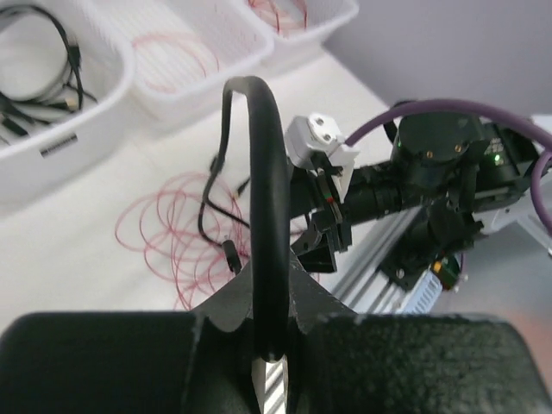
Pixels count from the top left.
Looking through the camera, the spot at pixel x=418, y=202 is about 34.2 centimetres away.
The segment joining the spot at pixel x=235, y=169 and the spot at pixel x=418, y=202 has a length of 33.4 centimetres.
Of the spot at pixel x=165, y=119 and the spot at pixel x=282, y=295, the camera is farther from the spot at pixel x=165, y=119.
Relative to the camera, the spot at pixel x=514, y=264 sits at a depth of 69.2 centimetres.
Along the camera's viewing axis, the spot at pixel x=195, y=103 is 56.9 centimetres out.
The spot at pixel x=235, y=169 lies at roughly 58.9 centimetres from the camera.
From where the picture was taken, the spot at pixel x=62, y=72 is about 52.1 centimetres away.
